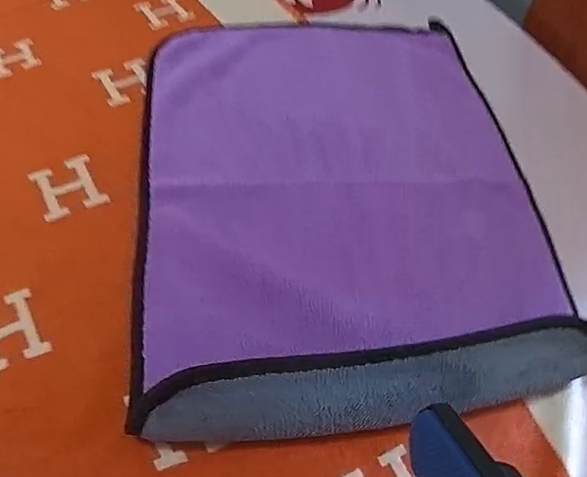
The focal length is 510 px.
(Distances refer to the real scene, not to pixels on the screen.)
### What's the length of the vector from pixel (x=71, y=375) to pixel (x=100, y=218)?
around 4.2 inches

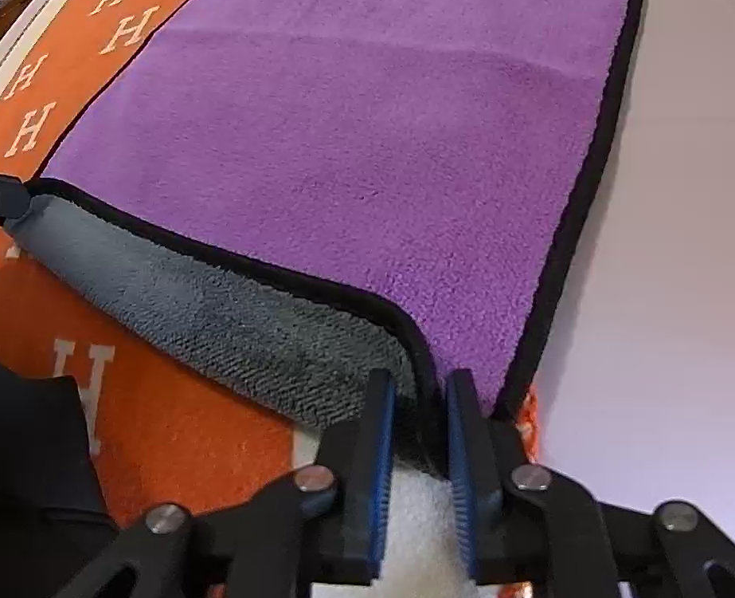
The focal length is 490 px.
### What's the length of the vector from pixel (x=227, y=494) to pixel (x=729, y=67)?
around 10.7 inches

